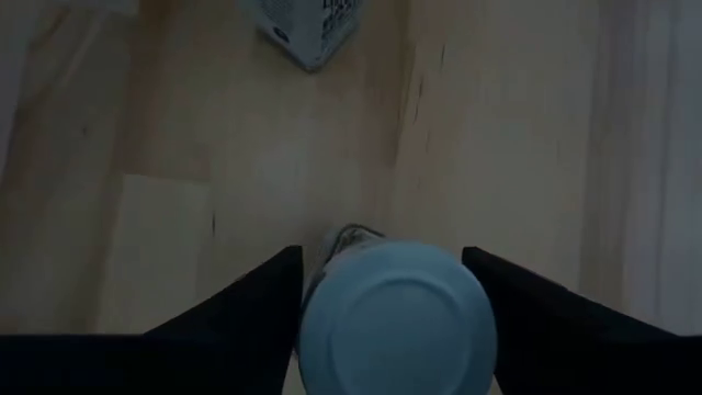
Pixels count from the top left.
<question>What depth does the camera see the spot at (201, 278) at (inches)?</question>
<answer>I'd estimate 6.8 in.</answer>
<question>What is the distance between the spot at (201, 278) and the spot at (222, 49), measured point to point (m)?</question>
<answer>I get 0.116 m.</answer>
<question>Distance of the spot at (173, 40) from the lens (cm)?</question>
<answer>Depth: 17.9 cm.</answer>
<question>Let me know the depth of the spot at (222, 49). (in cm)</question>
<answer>18.2 cm from the camera.</answer>
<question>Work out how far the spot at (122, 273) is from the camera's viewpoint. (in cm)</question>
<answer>I'd estimate 17.0 cm.</answer>
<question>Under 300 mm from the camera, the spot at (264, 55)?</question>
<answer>Yes.</answer>
